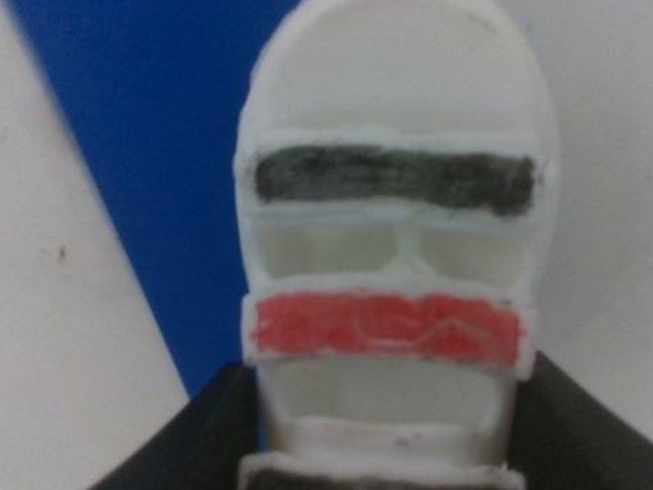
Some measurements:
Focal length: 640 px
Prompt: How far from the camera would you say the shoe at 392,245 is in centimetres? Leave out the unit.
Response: 10.7

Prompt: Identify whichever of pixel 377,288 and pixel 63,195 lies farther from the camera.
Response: pixel 63,195

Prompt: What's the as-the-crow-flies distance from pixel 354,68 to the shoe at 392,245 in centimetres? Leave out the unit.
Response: 3.0

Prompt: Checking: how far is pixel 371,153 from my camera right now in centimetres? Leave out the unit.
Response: 10.4

